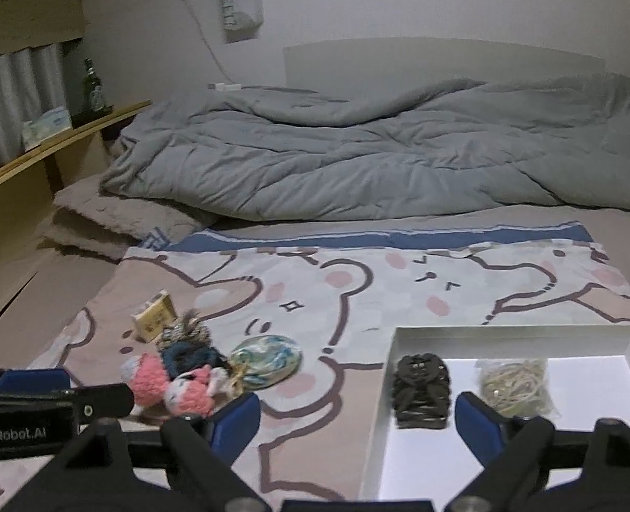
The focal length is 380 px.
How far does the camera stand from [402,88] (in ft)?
3.680

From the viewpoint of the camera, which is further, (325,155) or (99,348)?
(325,155)

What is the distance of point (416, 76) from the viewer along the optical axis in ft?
3.806

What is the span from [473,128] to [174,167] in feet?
2.454

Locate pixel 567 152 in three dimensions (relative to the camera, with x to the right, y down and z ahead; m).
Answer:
(0.607, -0.277, 0.779)

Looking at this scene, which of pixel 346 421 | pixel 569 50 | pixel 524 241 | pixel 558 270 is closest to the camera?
pixel 346 421

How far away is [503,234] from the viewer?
0.676 m

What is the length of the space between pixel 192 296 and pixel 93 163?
822 millimetres

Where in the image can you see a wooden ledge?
[43, 151]

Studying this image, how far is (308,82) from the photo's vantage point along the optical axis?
124.4 cm

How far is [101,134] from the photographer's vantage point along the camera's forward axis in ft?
3.600

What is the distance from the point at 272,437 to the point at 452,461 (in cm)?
18.8

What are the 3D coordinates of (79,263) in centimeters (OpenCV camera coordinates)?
(-60.7, 0.1, 85.5)

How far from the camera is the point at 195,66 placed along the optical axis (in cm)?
127.0

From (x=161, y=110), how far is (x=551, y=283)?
1111 mm

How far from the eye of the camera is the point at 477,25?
104.8cm

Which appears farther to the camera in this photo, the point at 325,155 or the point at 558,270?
the point at 325,155

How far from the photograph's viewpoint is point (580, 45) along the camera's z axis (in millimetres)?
982
